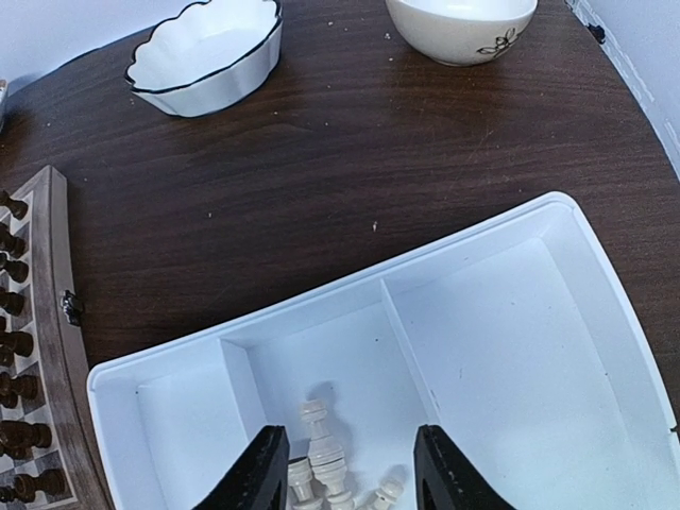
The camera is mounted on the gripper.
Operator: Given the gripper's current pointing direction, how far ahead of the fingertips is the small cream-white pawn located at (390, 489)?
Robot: Still 2.6 cm.
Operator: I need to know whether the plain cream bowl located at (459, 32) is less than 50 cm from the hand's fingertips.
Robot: yep
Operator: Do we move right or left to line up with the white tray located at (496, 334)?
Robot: That's right.
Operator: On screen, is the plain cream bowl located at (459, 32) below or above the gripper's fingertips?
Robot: In the photo, the plain cream bowl located at (459, 32) is above the gripper's fingertips.
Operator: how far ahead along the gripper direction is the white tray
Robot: 7.9 cm in the pointing direction.
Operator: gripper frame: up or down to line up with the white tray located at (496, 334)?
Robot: The gripper should go down.
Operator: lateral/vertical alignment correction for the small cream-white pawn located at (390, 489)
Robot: About 2.0 cm right and 7.6 cm down.
